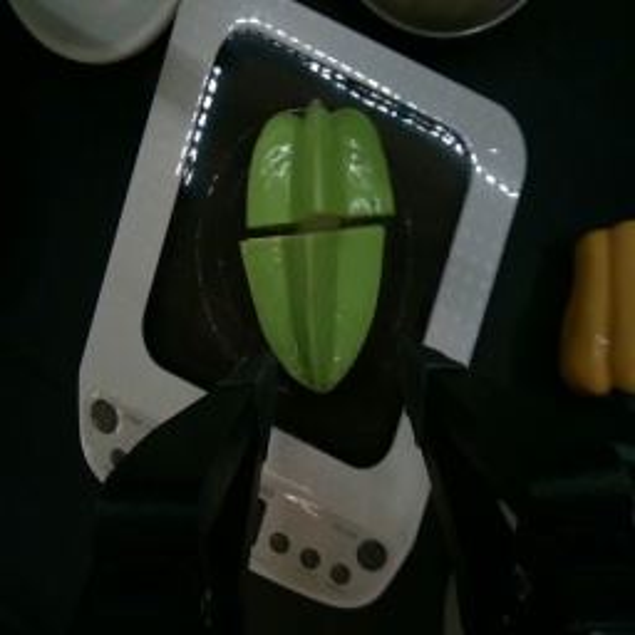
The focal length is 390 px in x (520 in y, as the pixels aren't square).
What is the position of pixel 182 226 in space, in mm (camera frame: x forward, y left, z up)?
(183, 64, 31)

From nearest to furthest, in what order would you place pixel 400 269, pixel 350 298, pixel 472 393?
1. pixel 472 393
2. pixel 350 298
3. pixel 400 269

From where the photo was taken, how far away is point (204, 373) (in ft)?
0.596

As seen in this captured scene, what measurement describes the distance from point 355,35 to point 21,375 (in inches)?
8.88

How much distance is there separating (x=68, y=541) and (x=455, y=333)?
22.4 centimetres

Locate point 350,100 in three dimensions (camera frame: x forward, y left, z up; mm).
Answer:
(184, -15, 76)

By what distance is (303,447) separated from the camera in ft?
0.586

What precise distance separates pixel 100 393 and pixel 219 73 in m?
0.127

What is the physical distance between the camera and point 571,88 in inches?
8.11

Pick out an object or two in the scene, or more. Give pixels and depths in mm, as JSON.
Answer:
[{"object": "white board", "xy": [484, 152], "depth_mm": 177}, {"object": "orange fruit", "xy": [596, 311], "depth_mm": 173}, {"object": "starfruit", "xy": [323, 236], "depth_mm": 147}]

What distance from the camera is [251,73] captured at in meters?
0.185

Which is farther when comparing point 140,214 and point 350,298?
point 140,214

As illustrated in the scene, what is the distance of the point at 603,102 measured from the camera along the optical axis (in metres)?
0.205

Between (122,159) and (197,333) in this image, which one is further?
(122,159)

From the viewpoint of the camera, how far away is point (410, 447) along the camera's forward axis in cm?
17.4

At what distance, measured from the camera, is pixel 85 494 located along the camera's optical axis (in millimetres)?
214

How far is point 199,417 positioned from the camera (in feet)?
0.316

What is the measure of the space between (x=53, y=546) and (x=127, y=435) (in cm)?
8.5
